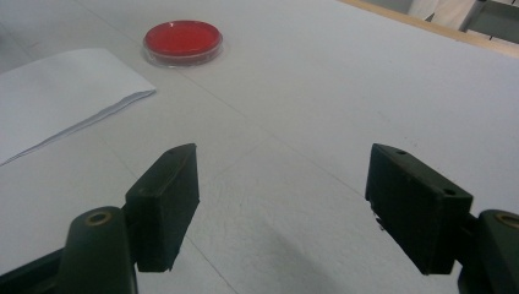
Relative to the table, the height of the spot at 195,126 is 0 inches.
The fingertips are 2 inches off the table.
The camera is 5 inches above the table.
